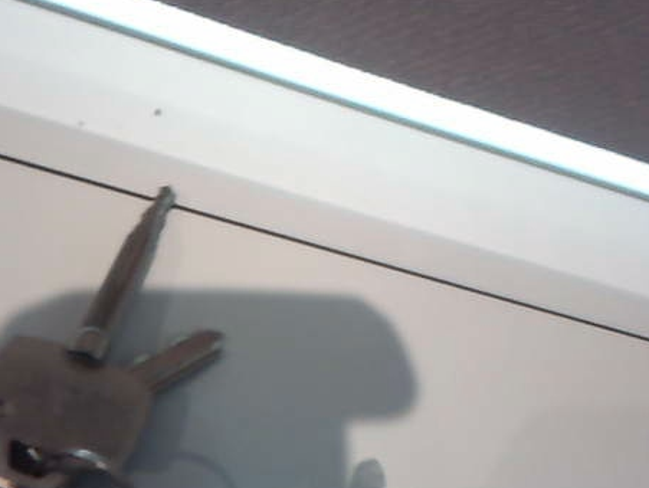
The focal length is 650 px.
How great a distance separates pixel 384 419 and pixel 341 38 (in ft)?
0.280

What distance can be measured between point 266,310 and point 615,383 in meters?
0.089

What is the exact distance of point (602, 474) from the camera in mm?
150

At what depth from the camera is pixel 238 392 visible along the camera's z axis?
13.3cm

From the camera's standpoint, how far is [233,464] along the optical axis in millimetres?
126

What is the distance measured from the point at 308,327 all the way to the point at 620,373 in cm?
8.1

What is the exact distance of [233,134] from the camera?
6.44 inches

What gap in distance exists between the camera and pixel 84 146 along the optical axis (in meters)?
0.149

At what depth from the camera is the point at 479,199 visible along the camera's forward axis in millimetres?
178

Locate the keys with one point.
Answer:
[51, 412]

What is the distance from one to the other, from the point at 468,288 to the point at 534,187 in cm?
4.2

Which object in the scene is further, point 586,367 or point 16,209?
point 586,367

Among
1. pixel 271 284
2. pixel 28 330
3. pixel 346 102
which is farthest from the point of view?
pixel 346 102

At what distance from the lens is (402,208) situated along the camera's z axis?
16.9 centimetres

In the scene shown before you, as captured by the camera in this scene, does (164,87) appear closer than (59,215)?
No

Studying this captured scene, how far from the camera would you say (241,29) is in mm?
154

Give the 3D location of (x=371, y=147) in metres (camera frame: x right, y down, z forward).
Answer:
(0.013, -0.026, 0.175)

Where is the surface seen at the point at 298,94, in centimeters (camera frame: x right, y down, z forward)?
(-0.7, -4.0, 17.5)
